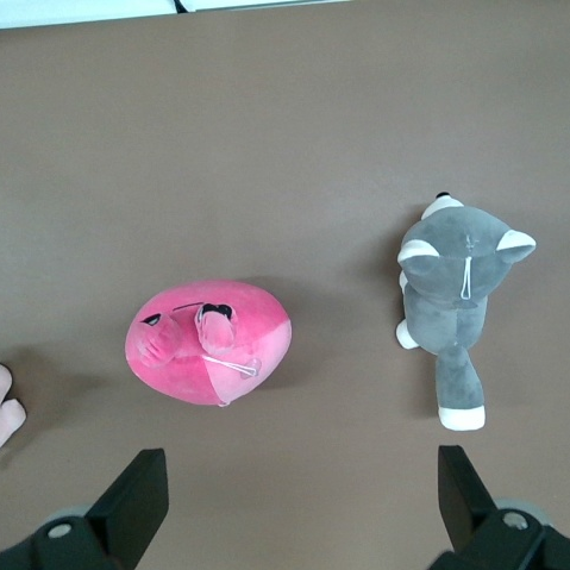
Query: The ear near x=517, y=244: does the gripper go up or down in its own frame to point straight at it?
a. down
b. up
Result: b. up
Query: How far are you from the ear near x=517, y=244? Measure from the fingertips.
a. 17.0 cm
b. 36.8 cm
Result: b. 36.8 cm
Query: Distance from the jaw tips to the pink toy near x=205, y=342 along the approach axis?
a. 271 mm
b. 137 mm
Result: a. 271 mm
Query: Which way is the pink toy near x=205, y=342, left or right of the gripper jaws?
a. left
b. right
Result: a. left
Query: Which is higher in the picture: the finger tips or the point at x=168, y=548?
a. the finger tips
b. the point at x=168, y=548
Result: a. the finger tips
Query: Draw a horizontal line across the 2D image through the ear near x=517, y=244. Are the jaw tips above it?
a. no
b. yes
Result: a. no
